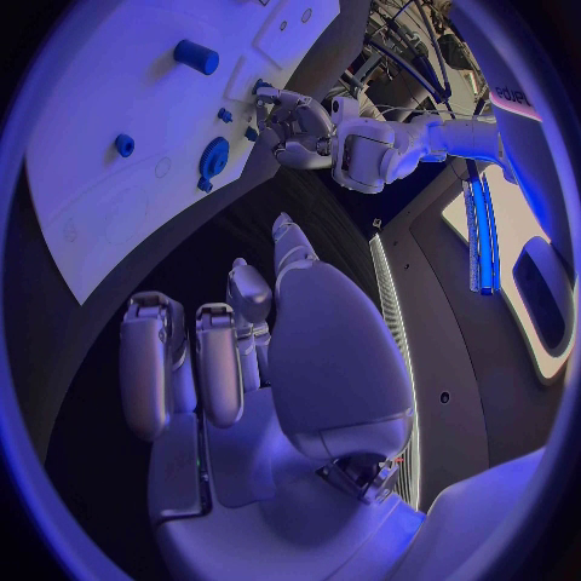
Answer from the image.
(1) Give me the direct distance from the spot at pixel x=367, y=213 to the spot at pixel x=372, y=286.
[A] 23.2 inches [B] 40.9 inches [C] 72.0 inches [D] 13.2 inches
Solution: B
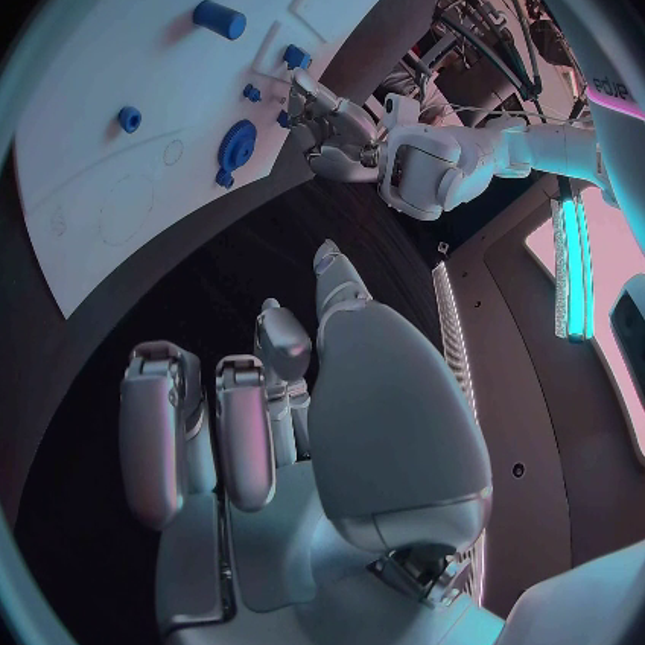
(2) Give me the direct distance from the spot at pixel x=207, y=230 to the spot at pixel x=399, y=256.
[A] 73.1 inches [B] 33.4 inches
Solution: A
